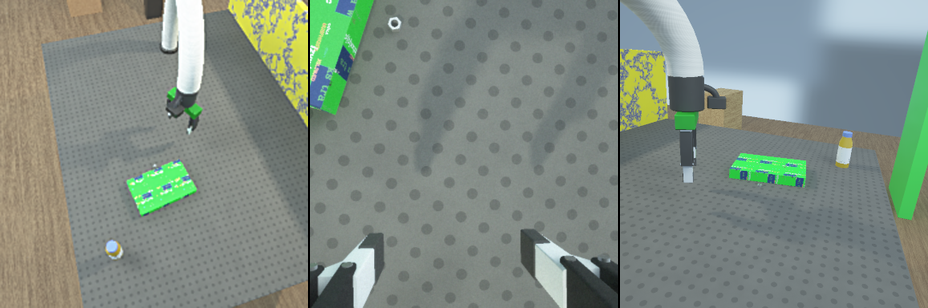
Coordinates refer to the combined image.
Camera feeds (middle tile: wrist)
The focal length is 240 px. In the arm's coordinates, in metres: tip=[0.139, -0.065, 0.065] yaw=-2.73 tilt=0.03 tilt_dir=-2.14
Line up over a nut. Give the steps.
Nut: at (395, 21)
Where the gripper would land: (445, 221)
Error right in the picture ≈ -0.041 m
Error up in the picture ≈ 0.174 m
Picture right, in the arm's axes = (cos(yaw), sin(yaw)) = (cos(-2.73), sin(-2.73)) = (-0.916, -0.400)
Picture up, in the arm's axes = (-sin(yaw), cos(yaw)) = (0.400, -0.916)
Move = error right · picture right + error up · picture up = -0.041 · (-0.916, -0.400) + 0.174 · (0.400, -0.916) = (0.107, -0.143) m
Goal = tip + move = (0.139, -0.065) + (0.107, -0.143) = (0.246, -0.208) m
Length of the move = √(0.107² + (-0.143)²) = 0.179 m
Already lined up (within 0.02 m)? 0.179 ≥ 0.02, so no
